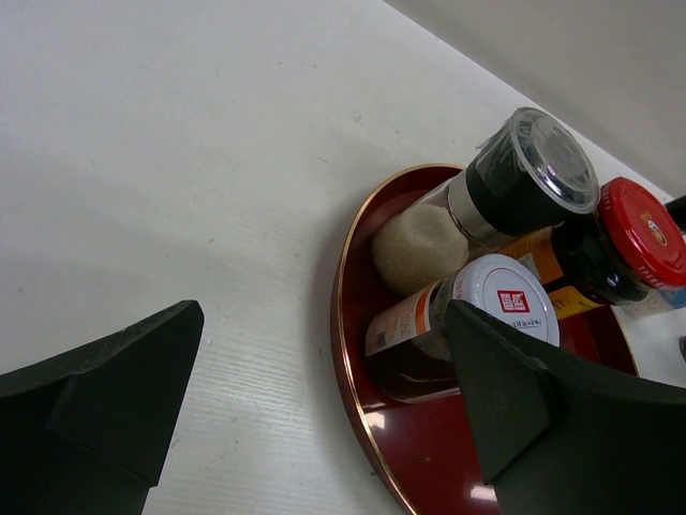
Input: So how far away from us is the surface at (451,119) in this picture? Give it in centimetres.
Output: 43.6 centimetres
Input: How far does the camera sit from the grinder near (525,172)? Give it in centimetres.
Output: 19.3 centimetres
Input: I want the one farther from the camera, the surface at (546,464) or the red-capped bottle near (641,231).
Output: The red-capped bottle near (641,231)
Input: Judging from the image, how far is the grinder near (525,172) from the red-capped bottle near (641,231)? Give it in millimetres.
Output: 75 millimetres
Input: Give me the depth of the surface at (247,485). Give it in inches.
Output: 8.0 inches
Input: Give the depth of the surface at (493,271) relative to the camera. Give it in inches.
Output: 8.0 inches
